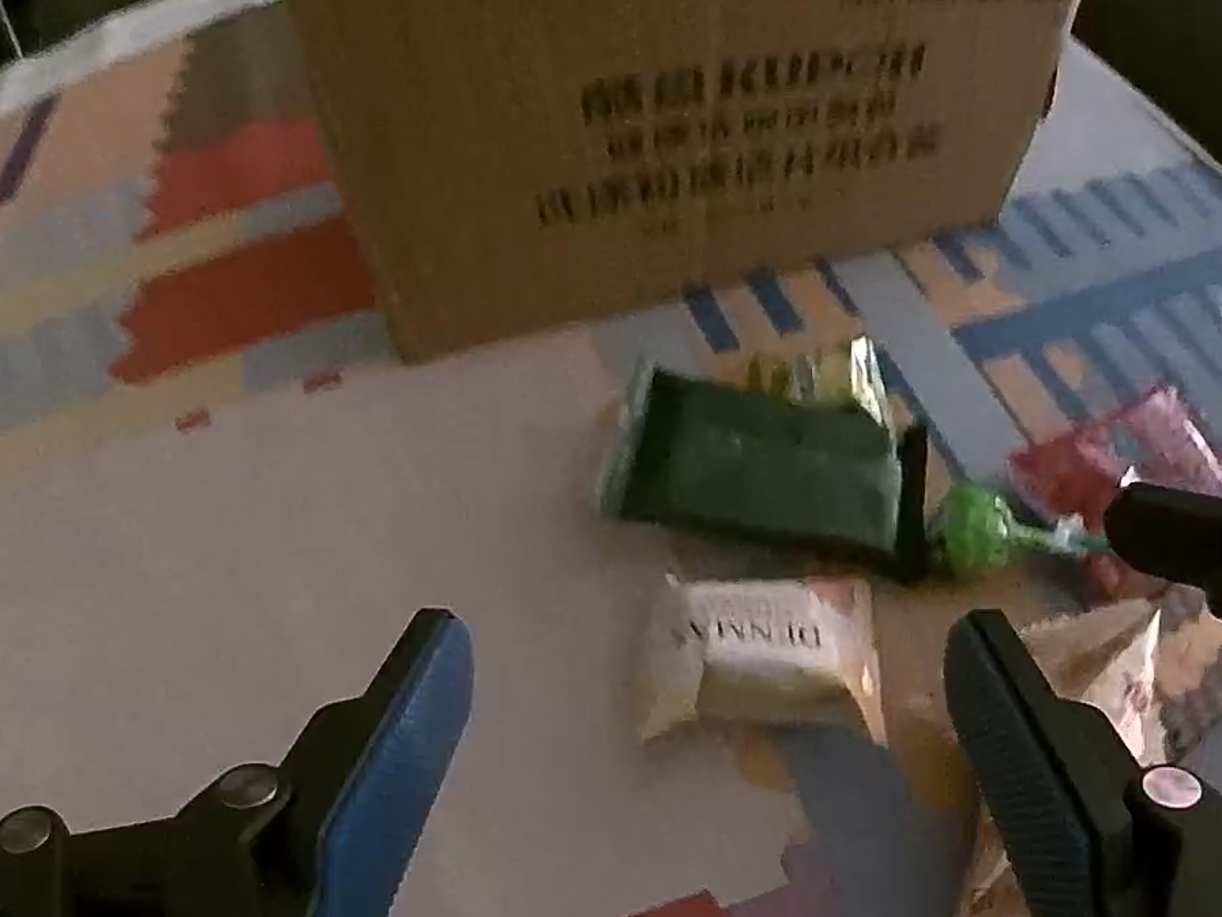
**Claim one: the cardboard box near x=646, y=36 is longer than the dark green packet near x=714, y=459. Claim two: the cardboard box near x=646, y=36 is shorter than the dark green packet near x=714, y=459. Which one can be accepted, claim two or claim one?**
Claim one.

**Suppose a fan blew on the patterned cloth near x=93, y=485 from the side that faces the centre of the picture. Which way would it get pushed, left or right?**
Left.

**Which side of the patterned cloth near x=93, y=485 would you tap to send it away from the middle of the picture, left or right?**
Right.

